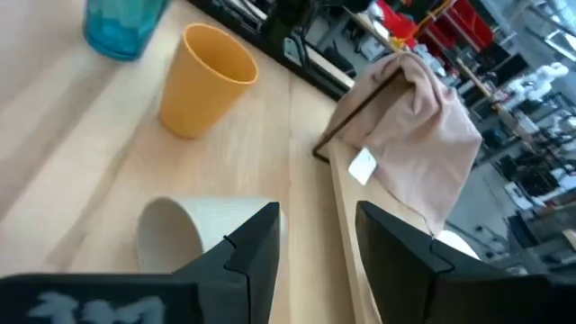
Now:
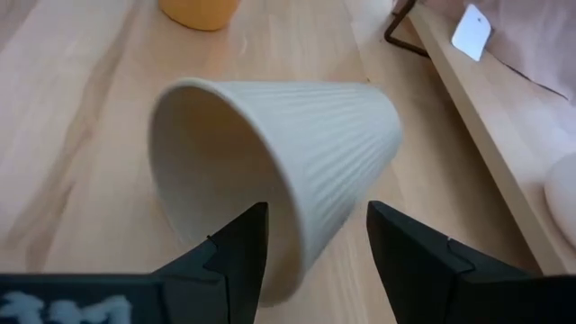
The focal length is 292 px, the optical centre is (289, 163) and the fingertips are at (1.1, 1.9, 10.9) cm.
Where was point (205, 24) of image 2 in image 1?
[186, 134]
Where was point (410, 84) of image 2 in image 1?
[321, 189]
